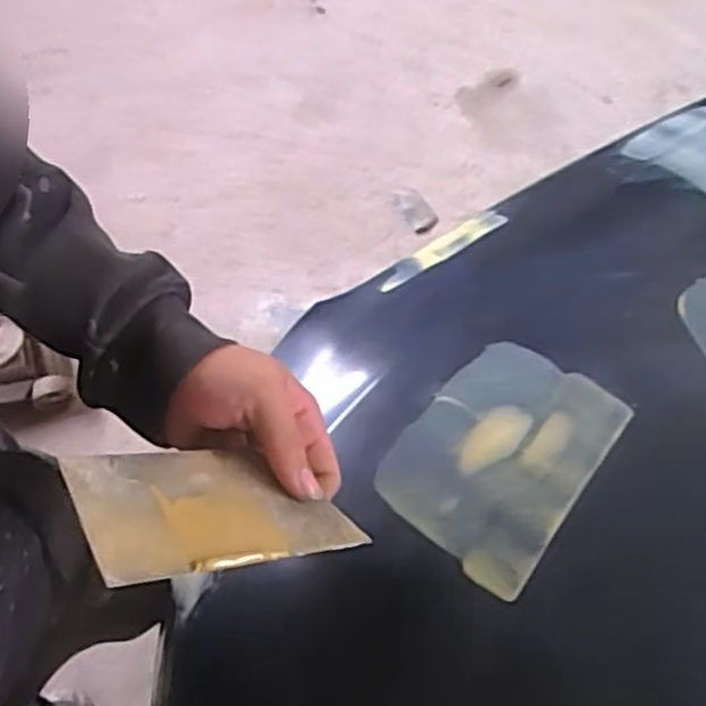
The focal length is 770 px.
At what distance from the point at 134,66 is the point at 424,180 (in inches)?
33.03

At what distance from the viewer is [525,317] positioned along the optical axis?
601mm

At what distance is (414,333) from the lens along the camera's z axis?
62.9cm

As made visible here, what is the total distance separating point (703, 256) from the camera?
24.31 inches

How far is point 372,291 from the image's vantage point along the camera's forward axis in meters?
0.675

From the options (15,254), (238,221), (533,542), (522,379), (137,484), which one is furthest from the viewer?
(238,221)

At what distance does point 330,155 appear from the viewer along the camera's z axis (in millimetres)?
2052

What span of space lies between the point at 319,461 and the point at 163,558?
4.70 inches

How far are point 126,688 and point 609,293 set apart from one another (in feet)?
3.831

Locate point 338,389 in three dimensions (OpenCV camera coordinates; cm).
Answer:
(-1.2, 2.9, 61.0)

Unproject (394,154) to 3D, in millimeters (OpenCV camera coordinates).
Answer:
(110, -532, 2085)

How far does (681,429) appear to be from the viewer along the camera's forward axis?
0.554 meters

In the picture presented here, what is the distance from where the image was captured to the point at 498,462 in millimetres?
545

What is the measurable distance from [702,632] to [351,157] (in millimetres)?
1718

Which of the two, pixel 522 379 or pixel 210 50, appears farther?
pixel 210 50

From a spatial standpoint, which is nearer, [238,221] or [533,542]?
[533,542]

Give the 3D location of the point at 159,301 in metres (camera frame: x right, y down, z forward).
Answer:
(-0.107, -0.028, 0.426)

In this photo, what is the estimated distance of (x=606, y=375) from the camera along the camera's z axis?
569mm

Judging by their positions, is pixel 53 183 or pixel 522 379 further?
pixel 522 379

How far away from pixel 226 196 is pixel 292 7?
79.5 centimetres

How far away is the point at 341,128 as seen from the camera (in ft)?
6.914

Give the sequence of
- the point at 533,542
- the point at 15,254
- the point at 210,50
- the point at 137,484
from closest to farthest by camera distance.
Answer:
the point at 137,484 < the point at 15,254 < the point at 533,542 < the point at 210,50

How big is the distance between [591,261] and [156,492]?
1.341 feet
